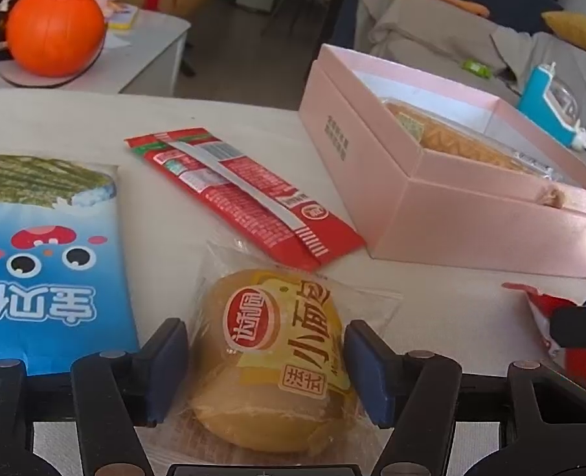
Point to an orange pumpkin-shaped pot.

(55, 30)

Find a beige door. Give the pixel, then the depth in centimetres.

Not found.

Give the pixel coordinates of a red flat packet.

(248, 192)

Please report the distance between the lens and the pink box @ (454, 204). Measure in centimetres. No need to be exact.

25

